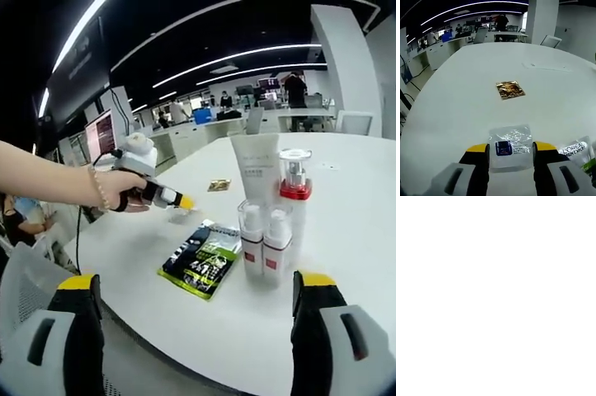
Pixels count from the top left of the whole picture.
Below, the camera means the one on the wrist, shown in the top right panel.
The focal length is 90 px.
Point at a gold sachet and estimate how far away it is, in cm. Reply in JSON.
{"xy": [510, 90], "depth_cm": 24.4}
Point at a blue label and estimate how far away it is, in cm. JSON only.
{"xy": [504, 148], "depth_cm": 10.2}
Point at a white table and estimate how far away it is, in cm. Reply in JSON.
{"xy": [465, 98], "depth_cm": 21.5}
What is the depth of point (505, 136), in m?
0.115
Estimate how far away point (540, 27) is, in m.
1.807
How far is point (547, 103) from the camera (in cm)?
22.0
